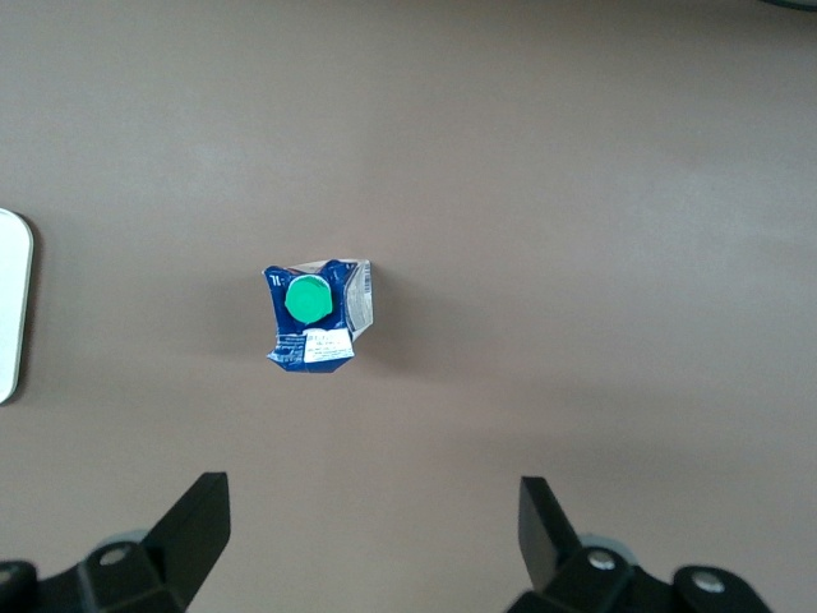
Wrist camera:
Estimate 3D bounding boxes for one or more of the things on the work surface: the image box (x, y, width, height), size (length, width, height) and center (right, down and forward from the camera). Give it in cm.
- blue milk carton: [264, 259, 109, 114]; [7.8, 6.3, 20.2]; [-6.8, -0.2, 44.6] cm

